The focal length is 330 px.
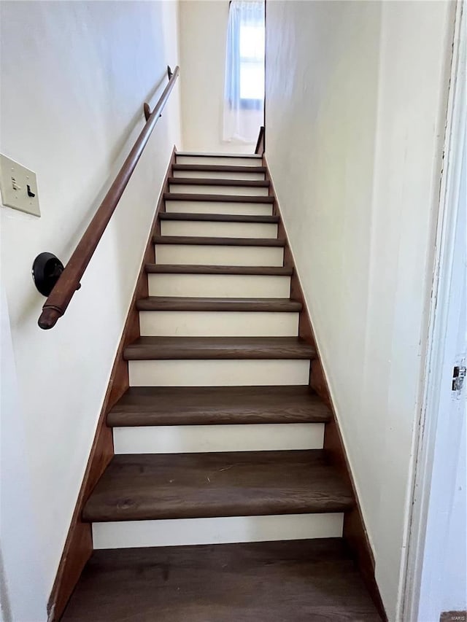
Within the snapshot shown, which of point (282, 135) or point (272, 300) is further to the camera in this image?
point (282, 135)

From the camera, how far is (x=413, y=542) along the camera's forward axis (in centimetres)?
78

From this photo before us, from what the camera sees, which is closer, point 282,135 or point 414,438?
point 414,438

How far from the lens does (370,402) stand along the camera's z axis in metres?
0.95

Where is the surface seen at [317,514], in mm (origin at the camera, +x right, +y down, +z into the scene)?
(272, 657, 1078)

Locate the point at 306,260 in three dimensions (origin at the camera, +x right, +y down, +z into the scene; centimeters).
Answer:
(35, -25, 163)

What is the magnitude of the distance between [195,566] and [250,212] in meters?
2.08

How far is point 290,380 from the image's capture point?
4.81 feet

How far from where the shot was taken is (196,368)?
4.69ft

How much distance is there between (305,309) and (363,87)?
89cm

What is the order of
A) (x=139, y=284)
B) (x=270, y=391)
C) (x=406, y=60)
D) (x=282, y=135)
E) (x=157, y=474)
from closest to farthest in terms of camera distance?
(x=406, y=60)
(x=157, y=474)
(x=270, y=391)
(x=139, y=284)
(x=282, y=135)

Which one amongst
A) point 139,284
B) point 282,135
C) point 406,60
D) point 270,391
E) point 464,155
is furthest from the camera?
point 282,135

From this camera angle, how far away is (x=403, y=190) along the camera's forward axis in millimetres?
758

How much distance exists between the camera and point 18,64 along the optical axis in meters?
0.73

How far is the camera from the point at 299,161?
5.76 ft

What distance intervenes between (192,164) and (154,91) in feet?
2.78

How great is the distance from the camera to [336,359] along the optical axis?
47.9 inches

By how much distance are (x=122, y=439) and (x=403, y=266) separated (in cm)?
109

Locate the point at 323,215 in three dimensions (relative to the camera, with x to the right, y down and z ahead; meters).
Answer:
(0.36, -0.39, 1.35)

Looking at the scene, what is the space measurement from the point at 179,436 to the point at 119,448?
0.23 metres

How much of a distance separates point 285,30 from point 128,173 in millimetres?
1678

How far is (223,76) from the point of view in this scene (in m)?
4.05

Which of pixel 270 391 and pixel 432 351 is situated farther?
pixel 270 391
